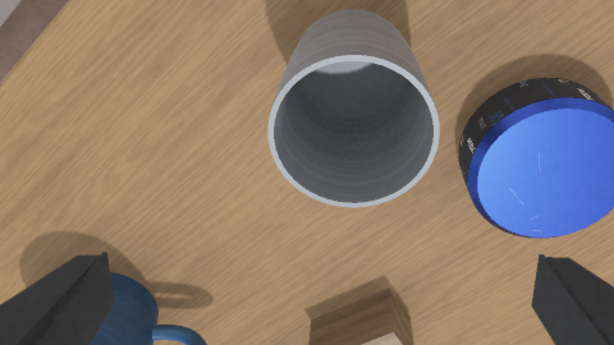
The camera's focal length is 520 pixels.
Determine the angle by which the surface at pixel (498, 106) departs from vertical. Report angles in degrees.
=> 0
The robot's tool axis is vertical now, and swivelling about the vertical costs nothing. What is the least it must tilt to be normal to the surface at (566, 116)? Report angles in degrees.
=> 0
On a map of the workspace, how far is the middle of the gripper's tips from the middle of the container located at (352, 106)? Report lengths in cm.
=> 3.0
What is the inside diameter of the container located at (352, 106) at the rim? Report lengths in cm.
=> 6.4
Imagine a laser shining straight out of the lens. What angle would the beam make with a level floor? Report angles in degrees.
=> 58
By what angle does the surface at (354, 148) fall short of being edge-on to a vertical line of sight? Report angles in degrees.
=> 2
